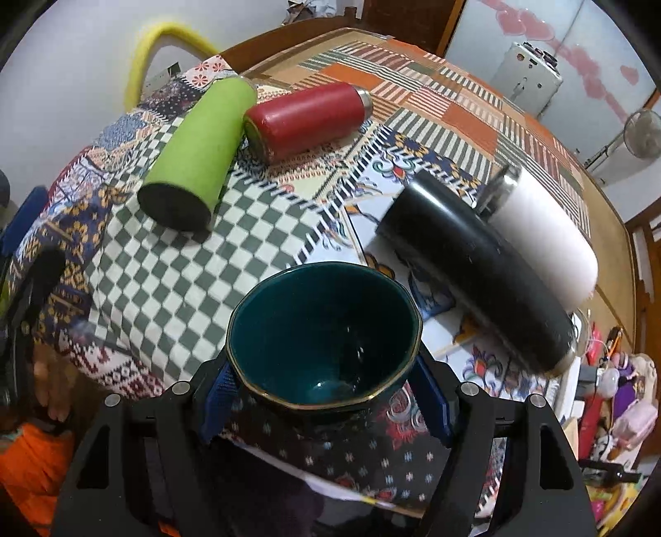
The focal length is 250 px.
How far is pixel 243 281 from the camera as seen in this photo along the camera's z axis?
0.603 feet

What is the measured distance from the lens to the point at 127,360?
0.21m

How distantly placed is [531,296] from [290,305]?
160 mm

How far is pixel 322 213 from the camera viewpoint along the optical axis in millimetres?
210

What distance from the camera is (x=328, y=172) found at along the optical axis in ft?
0.75

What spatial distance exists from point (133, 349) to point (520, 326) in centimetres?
29.9

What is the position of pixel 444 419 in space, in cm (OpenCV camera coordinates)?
(3.8, 4.5, 6.3)

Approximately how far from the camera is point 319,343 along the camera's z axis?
0.437ft

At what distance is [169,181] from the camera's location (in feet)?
0.46

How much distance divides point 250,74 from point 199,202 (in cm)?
70.6

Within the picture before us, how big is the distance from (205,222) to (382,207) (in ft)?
0.49

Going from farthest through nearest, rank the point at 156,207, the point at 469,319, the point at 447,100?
the point at 447,100
the point at 469,319
the point at 156,207

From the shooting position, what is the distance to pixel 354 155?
239mm

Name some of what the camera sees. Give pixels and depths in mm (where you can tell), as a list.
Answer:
- black bottle (474, 269): 143 mm
- dark teal cup (324, 338): 132 mm
- red bottle (303, 120): 189 mm
- white bottle (541, 231)

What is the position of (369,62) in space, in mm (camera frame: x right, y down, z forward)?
(159, -725, 643)

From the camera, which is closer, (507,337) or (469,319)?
(507,337)

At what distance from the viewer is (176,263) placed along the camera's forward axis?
18.5 centimetres
